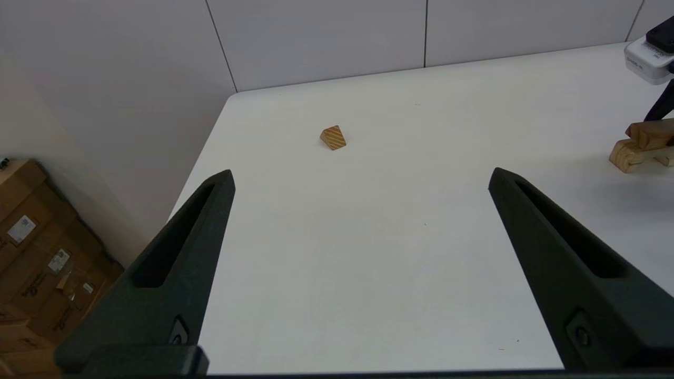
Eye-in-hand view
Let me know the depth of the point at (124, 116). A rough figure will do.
29 inches
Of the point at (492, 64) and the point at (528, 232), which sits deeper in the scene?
the point at (492, 64)
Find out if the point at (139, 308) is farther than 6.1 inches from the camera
no
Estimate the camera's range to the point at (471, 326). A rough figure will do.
11 inches
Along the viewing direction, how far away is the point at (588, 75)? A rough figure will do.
24 inches
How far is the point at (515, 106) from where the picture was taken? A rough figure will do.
22 inches
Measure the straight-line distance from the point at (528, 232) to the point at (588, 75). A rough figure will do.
27 inches
